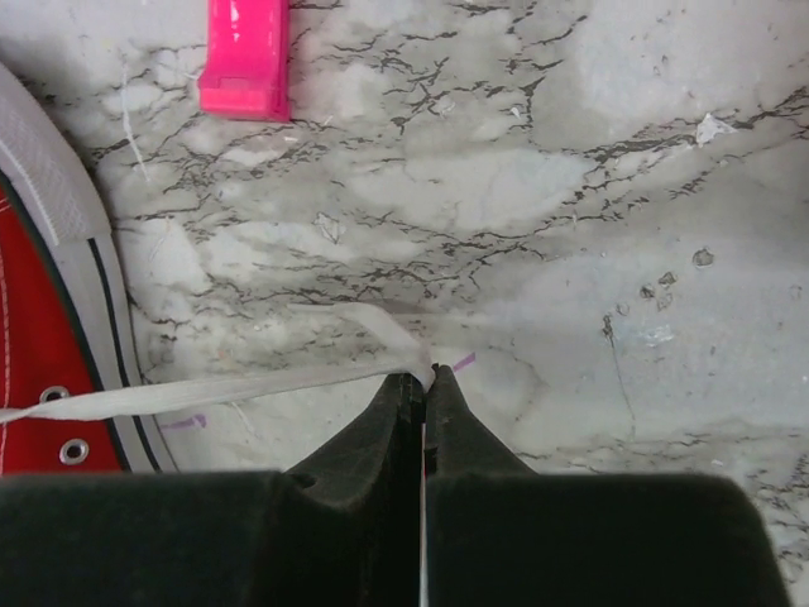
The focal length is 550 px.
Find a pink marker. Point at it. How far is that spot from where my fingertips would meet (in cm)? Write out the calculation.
Where the fingertips would meet: pixel (427, 376), depth ≈ 14.9 cm
Pink marker: pixel (244, 76), depth ≈ 16.7 cm
Forward = object depth - fingertip depth = 16.7 - 14.9 = 1.8 cm
Right of the fingertips ≈ -5.7 cm
Down from the fingertips ≈ -9.0 cm
Straight-line distance = √(forward² + right² + down²) = √(1.8² + (-5.7)² + (-9.0)²) = 10.8 cm
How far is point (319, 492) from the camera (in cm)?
6.8
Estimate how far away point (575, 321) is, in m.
0.179
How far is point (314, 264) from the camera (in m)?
0.194
